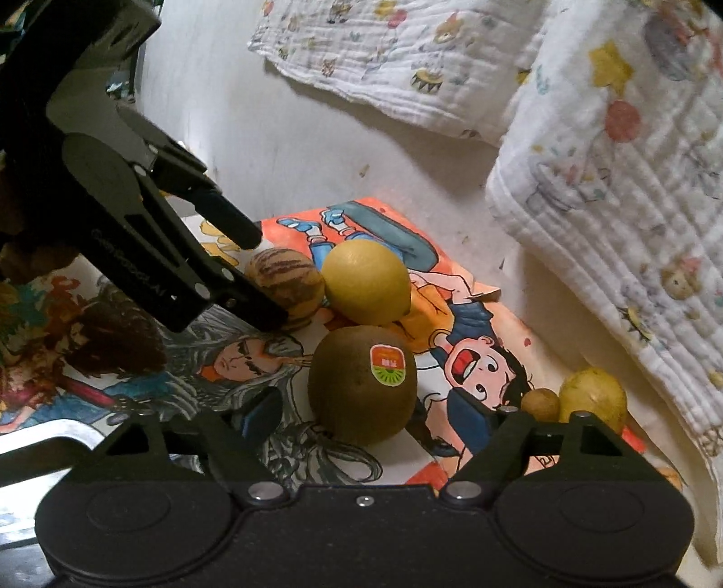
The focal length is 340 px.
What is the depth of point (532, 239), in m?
0.178
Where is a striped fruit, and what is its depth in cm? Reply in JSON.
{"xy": [284, 274], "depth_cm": 18.4}
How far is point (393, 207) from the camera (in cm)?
35.2
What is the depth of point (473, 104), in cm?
21.8
